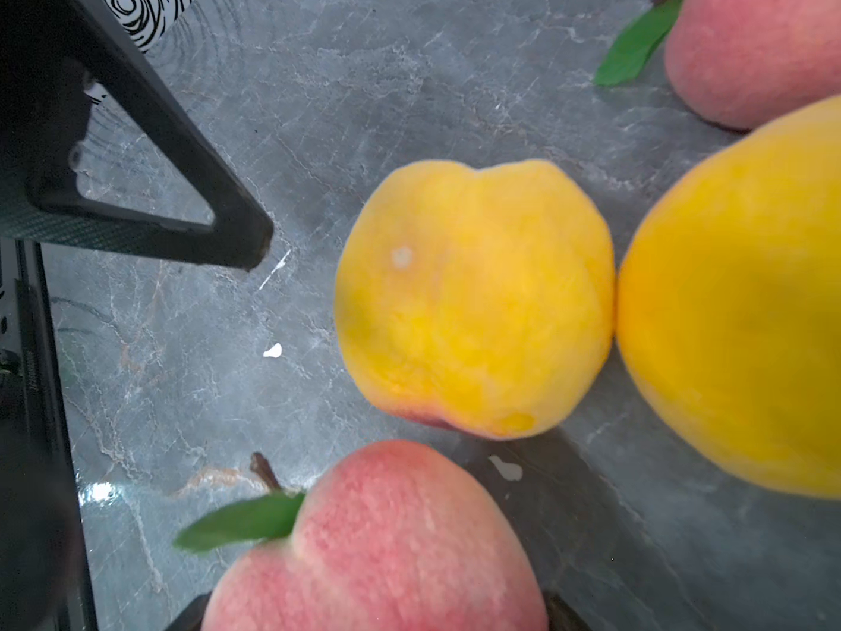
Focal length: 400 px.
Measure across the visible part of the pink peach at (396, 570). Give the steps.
Physical size ~ 6.0 cm
Endpoints: (229, 570), (532, 570)
Size in the image = 532 - 229 = 303 px
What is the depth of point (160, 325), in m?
0.238
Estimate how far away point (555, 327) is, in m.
0.086
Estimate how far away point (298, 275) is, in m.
0.205
